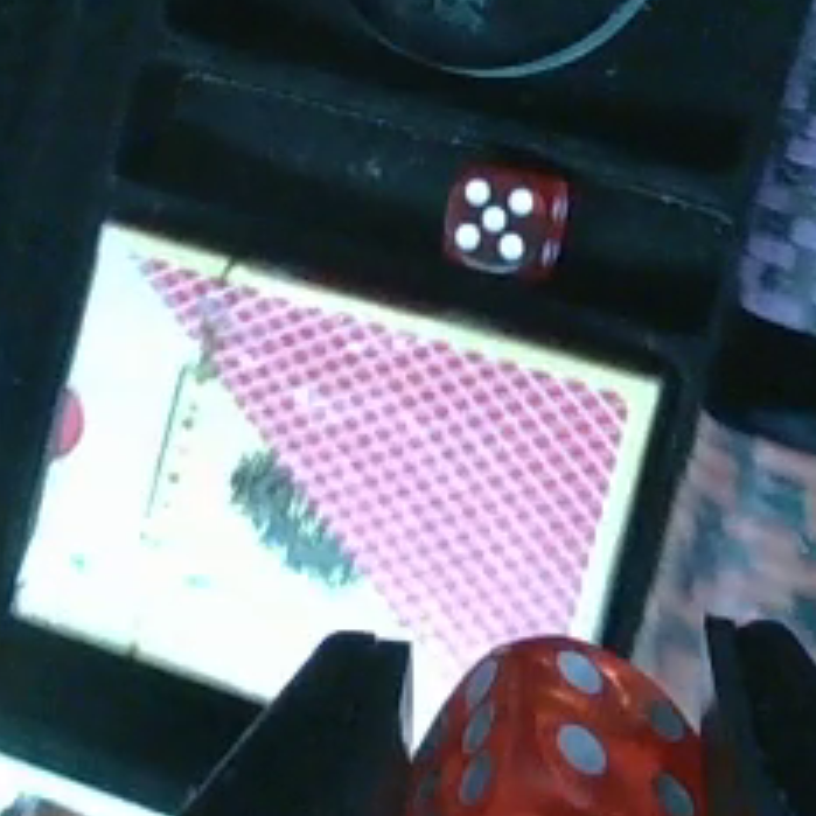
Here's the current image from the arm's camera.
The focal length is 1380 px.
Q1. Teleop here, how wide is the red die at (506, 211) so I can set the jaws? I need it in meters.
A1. 0.017 meters

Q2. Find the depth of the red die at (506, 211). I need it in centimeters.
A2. 20.6 centimeters

